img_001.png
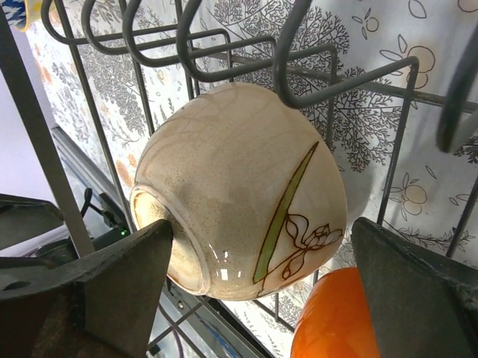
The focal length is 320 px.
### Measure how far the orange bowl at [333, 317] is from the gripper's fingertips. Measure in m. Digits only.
0.057

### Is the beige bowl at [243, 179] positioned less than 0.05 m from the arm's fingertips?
Yes.

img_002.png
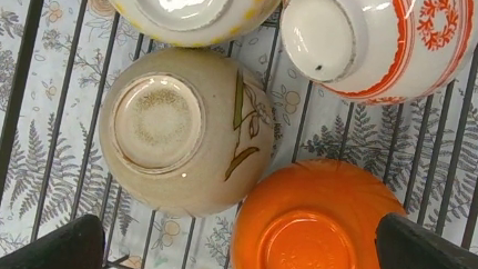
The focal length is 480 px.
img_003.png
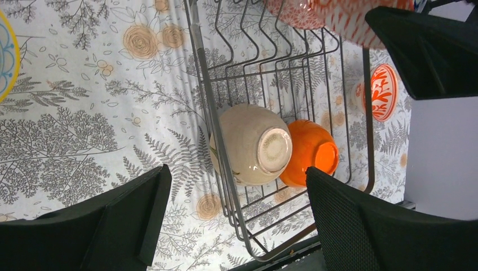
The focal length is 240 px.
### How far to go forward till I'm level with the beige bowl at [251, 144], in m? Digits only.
0.098

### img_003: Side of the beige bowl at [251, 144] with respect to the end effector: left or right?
right

